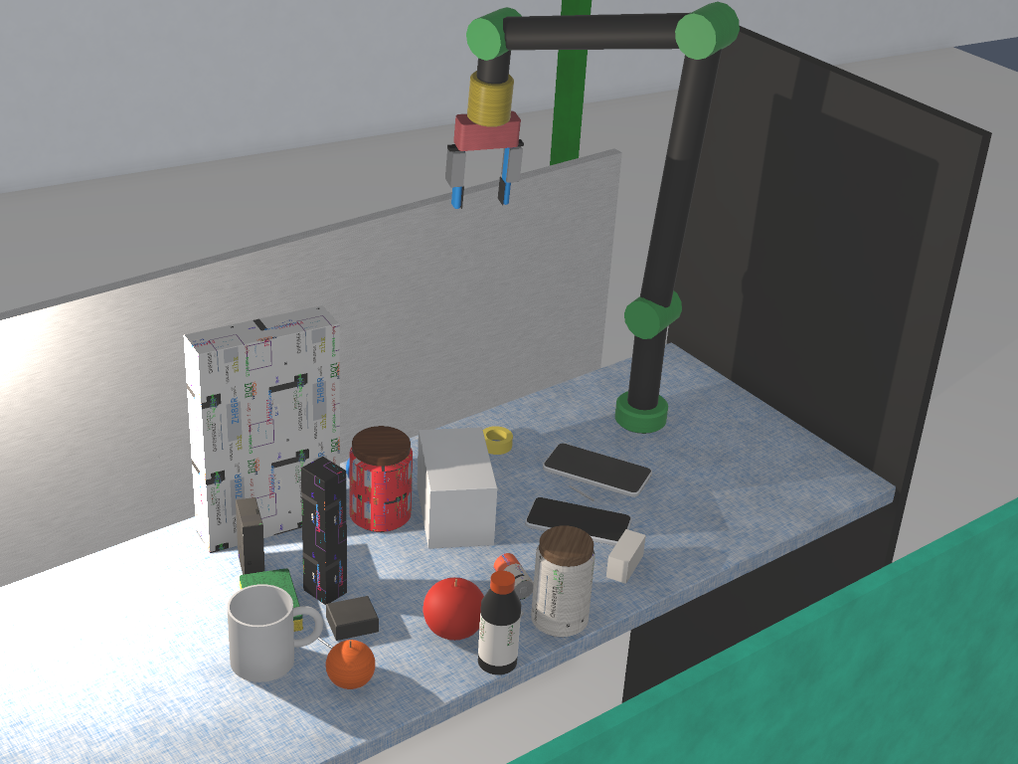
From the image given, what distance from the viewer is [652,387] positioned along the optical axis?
241.0 cm

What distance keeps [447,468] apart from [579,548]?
27.3 cm

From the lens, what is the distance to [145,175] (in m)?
5.182

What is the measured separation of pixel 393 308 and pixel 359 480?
0.448 metres

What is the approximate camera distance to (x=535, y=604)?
6.604 ft

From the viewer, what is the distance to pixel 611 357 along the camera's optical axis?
4.340 m

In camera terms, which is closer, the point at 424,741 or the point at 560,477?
the point at 560,477

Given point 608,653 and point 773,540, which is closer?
point 773,540

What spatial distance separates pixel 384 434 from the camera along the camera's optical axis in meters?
2.168

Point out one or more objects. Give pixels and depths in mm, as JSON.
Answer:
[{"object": "phone", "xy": [579, 516], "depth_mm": 2230}, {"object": "box", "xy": [456, 487], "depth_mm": 2118}]

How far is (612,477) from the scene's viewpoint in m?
2.318

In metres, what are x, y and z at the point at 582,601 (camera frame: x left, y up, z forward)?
(-0.094, -0.281, 1.993)

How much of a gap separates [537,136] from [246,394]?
374.9cm

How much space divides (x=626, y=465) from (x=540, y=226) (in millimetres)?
499

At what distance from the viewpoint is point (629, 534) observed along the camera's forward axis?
7.068ft

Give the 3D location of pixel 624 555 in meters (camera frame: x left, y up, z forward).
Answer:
(-0.157, -0.236, 2.114)

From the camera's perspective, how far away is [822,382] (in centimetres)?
241.3

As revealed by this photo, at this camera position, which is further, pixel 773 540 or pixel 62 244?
pixel 62 244
